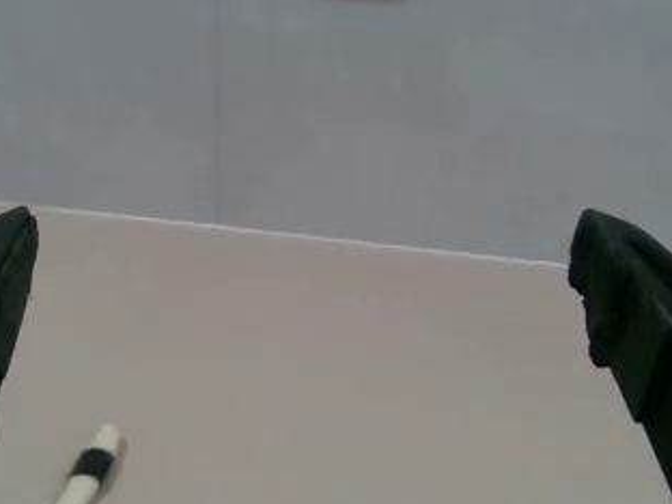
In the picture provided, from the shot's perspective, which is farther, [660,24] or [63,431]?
[660,24]

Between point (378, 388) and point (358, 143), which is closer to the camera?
point (378, 388)

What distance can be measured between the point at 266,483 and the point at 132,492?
0.251 ft

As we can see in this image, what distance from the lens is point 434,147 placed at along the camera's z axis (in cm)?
68.1

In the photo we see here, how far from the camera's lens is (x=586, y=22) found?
1.966 feet

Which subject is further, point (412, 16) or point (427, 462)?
point (412, 16)

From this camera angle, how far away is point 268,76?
2.178ft

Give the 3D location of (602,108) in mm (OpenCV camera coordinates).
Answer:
(228, -124, 640)

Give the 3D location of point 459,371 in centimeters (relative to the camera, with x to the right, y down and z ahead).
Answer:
(8.7, 8.6, 52.0)

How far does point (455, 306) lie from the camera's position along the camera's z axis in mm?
594

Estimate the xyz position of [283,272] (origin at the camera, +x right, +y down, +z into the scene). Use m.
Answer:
(-0.047, 0.018, 0.614)

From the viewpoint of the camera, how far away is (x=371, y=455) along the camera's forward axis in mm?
441

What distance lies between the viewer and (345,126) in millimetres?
680

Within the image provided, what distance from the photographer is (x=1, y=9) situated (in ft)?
2.24

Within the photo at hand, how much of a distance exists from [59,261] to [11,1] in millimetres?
284

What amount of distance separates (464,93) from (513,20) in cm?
7.4

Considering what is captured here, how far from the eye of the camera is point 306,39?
63.8cm

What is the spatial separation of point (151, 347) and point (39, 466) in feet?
0.41

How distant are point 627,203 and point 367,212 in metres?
0.24

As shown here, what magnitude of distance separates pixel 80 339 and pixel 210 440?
142 mm

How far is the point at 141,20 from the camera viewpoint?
0.66 metres
